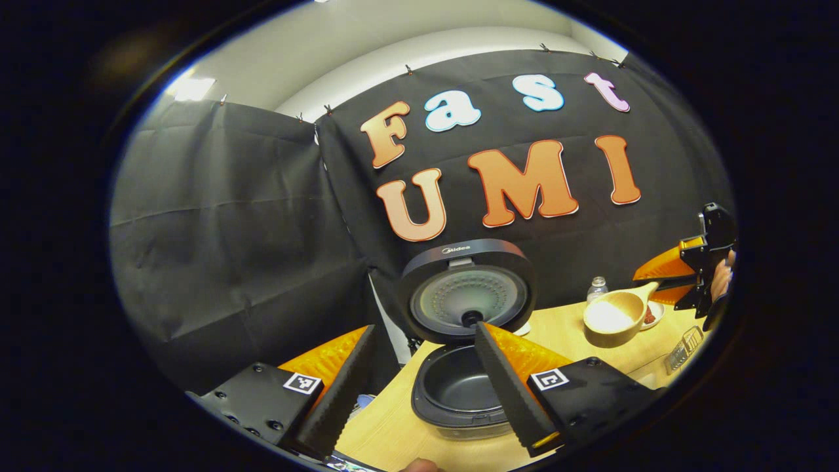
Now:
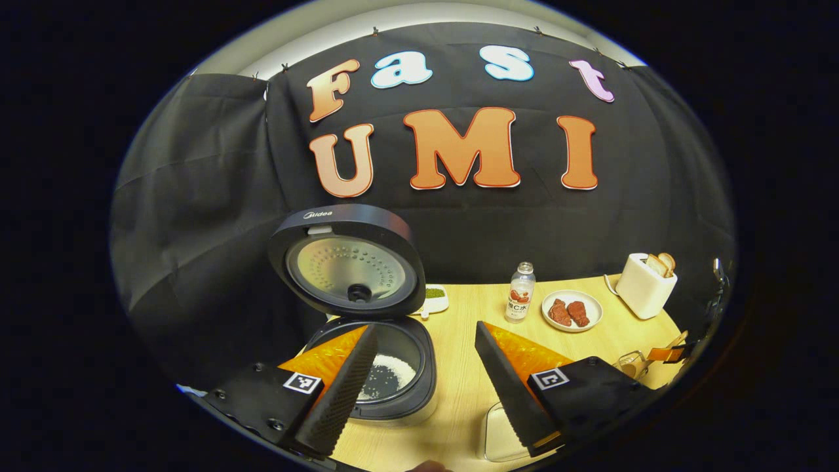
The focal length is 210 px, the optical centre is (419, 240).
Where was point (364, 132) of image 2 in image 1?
[432, 177]
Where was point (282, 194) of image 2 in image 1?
[353, 241]
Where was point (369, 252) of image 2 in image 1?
[494, 278]
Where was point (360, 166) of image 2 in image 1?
[433, 210]
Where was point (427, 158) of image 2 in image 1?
[495, 197]
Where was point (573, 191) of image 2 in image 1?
[623, 206]
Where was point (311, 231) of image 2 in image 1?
[451, 263]
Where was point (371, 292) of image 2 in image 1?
[483, 317]
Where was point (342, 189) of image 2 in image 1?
[416, 234]
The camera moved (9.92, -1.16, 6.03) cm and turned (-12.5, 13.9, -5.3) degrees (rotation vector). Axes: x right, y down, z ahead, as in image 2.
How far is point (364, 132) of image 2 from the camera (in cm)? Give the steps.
Match in image 1: (432, 177)
Lens distortion: too large to triangulate
Estimated depth ≈ 64.8 cm
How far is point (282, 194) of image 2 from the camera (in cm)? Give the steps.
Match in image 1: (353, 241)
Lens distortion: too large to triangulate
Estimated depth ≈ 86.8 cm
